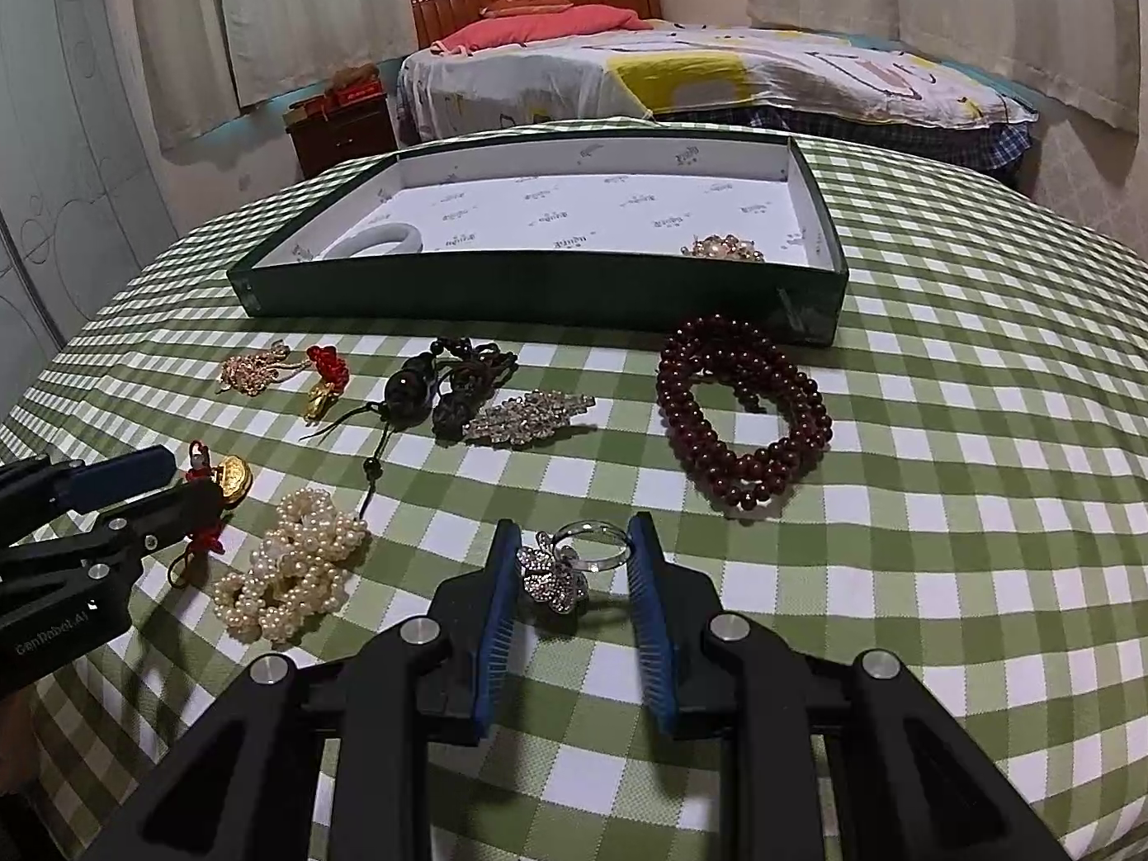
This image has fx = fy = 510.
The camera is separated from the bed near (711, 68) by 21.6 in.
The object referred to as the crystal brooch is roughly 1.8 in long.
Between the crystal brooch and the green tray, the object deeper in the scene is the green tray.
